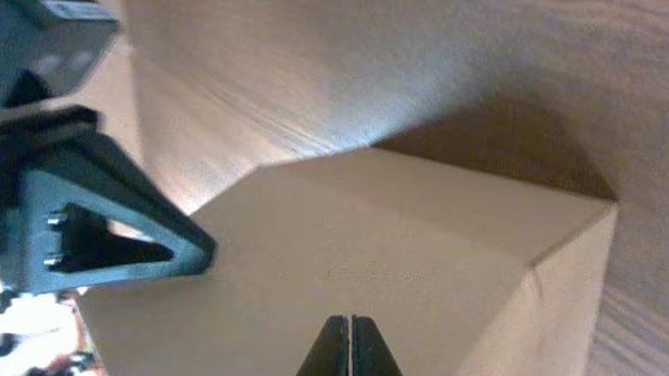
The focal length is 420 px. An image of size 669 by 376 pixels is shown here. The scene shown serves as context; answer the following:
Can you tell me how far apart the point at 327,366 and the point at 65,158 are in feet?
0.523

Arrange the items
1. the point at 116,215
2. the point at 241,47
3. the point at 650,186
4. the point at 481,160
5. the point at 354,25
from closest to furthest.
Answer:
the point at 116,215, the point at 650,186, the point at 481,160, the point at 354,25, the point at 241,47

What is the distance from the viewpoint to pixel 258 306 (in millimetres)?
172

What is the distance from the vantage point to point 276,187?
258 mm

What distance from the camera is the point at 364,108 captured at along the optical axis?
0.345 metres

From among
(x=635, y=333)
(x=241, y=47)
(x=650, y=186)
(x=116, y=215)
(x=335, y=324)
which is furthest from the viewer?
(x=241, y=47)

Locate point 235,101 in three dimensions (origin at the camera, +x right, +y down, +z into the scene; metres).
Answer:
(-0.120, -0.105, 0.517)

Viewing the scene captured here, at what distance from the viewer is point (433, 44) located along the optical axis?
28.1 centimetres

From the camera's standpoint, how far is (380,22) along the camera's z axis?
312 mm

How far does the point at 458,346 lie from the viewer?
0.133 metres

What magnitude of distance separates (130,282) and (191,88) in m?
0.459

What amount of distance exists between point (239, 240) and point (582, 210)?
17.5cm

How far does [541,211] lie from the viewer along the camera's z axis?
20.4 cm

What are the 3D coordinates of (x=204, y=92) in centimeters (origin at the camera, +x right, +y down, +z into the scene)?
(-17.9, -13.1, 58.4)

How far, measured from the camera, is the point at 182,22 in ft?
1.937

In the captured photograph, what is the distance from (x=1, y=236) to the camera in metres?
0.179

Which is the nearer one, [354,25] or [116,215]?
[116,215]

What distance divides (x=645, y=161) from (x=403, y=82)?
162mm

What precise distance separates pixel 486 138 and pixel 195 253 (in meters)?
0.186

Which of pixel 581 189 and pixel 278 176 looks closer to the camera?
pixel 581 189

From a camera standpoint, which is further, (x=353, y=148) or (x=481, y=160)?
(x=353, y=148)

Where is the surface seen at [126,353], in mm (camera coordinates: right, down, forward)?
(-81, 64, 166)

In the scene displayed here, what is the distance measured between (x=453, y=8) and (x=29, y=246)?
26.1 centimetres
